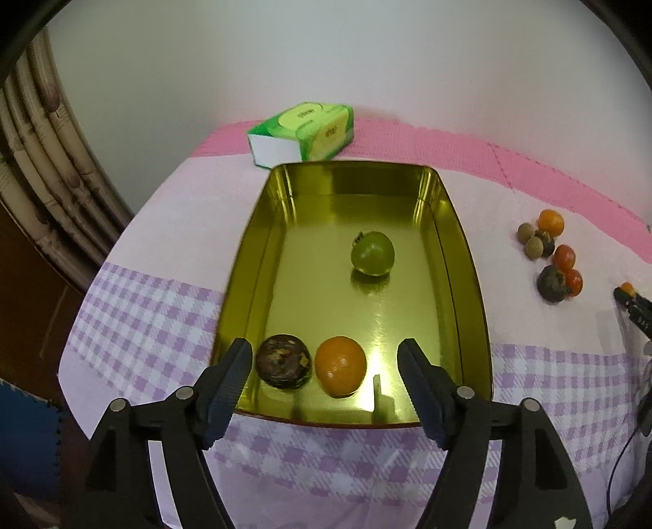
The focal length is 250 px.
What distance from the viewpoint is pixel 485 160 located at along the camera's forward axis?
0.320 metres

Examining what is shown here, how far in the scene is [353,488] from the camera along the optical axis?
0.123 metres

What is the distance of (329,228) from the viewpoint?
248 millimetres

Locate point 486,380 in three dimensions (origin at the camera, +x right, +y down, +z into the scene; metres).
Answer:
(0.100, 0.065, 0.120)

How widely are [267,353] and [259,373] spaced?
15 mm

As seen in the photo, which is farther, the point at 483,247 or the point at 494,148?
the point at 494,148

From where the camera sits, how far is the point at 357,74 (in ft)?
1.083

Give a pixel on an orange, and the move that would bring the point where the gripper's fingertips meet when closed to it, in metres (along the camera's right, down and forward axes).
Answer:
(340, 366), offset (0.011, 0.021, 0.015)

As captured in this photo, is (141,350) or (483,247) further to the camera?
(483,247)

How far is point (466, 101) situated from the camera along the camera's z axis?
1.013ft

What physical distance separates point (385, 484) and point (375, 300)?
0.146m

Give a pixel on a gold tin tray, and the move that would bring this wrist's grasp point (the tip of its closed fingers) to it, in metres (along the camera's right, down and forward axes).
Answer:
[469, 261], offset (0.107, -0.045, 0.031)

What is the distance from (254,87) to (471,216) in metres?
0.454

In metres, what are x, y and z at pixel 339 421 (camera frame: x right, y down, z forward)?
(0.011, 0.101, 0.153)

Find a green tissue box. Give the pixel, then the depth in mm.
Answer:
(302, 134), 258 mm

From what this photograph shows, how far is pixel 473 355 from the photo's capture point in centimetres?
14.6

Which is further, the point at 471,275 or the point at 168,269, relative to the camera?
the point at 168,269

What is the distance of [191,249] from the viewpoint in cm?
25.0

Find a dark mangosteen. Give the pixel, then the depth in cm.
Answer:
(284, 361), 15.8 cm

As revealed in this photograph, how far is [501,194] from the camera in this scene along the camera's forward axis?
27.3 cm

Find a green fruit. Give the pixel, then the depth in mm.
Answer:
(373, 253), 194 mm

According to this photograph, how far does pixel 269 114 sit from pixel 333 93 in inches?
5.69
